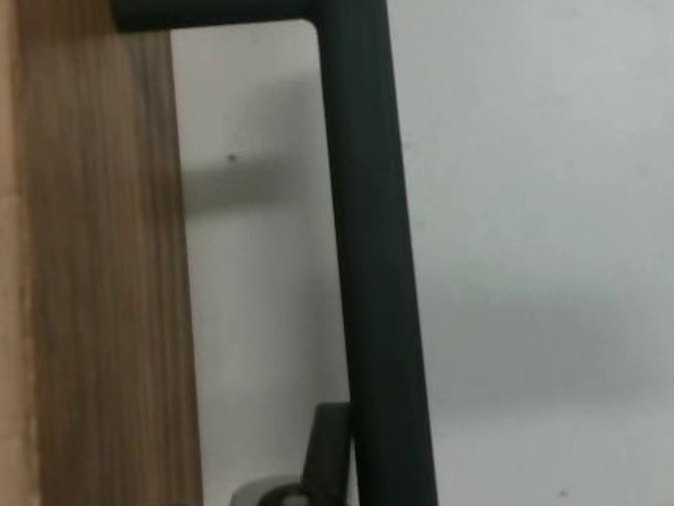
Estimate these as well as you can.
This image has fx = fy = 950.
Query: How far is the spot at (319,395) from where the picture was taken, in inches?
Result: Approx. 9.9 inches
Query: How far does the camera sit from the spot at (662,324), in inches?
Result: Approx. 9.8 inches
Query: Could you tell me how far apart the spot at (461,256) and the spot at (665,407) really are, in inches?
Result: Approx. 2.6 inches
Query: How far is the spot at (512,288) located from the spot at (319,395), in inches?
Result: Approx. 2.3 inches
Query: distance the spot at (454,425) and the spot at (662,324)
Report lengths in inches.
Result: Approx. 2.4 inches
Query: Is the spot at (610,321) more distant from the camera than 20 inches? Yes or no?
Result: No
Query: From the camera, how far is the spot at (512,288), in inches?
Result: Approx. 9.9 inches
